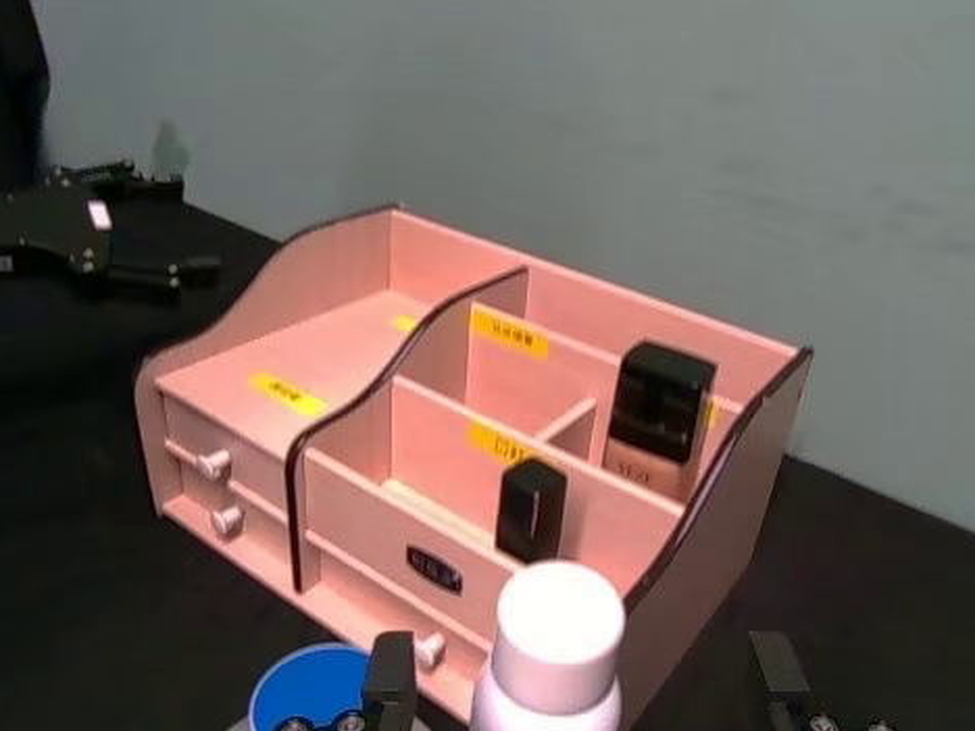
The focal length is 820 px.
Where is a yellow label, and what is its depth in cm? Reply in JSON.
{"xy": [513, 334], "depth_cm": 42.2}
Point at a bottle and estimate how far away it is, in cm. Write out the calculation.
Location: (544, 719)
Endpoints: (476, 697), (619, 709)
Size in the image = sqrt((619 - 476)^2 + (709 - 697)^2) = 144 px
True size: about 4.0 cm
Depth = focal length * true size / size in the image = 820 * 4.0 / 144 = 22.8 cm
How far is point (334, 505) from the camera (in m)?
0.365
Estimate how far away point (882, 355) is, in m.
0.522
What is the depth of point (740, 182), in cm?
53.3
